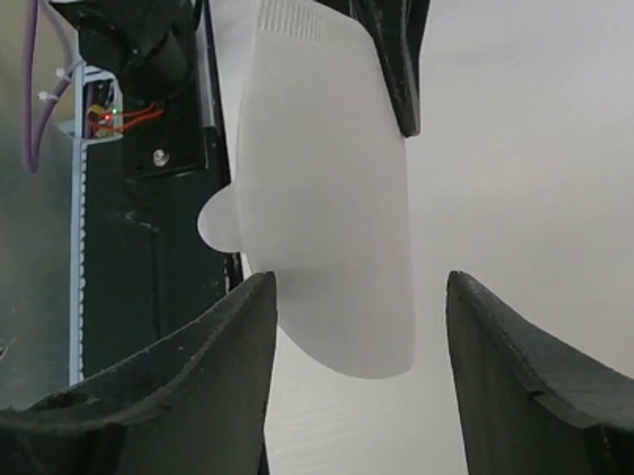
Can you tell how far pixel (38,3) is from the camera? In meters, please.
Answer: approximately 0.64 meters
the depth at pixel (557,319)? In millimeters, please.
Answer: approximately 446 millimeters
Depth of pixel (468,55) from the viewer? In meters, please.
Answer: approximately 0.54 meters
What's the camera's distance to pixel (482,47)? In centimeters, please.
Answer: approximately 55 centimeters
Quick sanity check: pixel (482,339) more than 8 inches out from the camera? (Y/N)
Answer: N
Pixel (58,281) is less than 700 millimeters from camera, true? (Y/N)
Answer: Y
